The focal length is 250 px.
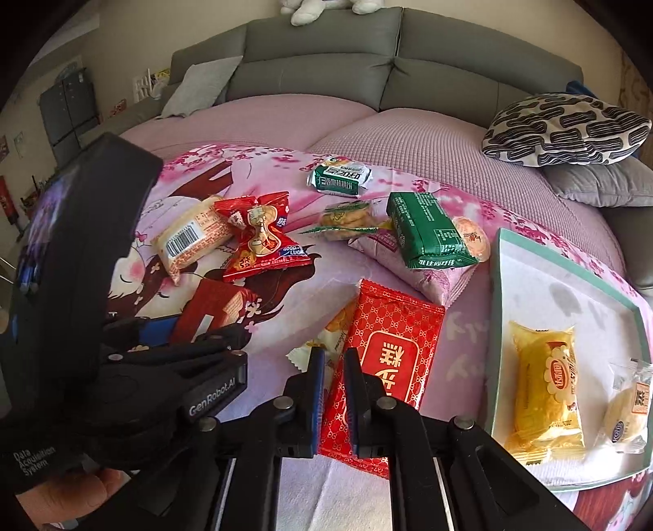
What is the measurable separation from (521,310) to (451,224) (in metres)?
0.109

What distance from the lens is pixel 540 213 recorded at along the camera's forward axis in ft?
0.938

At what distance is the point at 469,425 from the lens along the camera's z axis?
0.063 metres

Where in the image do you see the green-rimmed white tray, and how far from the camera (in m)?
(496,326), 0.156 m

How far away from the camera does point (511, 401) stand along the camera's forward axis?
134mm

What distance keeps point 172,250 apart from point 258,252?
0.285 ft

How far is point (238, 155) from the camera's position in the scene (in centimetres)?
36.4

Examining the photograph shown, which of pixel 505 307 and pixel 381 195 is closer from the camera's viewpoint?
pixel 505 307

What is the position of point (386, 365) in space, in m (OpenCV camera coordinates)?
(0.032, 0.045, 0.138)

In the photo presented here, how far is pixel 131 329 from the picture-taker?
0.122m

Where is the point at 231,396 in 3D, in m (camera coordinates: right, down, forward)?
(-0.043, 0.047, 0.096)

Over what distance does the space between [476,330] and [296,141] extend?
0.494m

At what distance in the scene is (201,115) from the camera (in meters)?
0.684

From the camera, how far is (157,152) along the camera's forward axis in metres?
0.571

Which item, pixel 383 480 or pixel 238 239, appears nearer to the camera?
pixel 383 480

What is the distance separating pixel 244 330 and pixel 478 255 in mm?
205

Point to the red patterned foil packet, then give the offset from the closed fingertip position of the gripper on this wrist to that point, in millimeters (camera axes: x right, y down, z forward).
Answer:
[391, 338], offset (35, -6, 17)

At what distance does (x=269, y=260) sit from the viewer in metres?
0.199
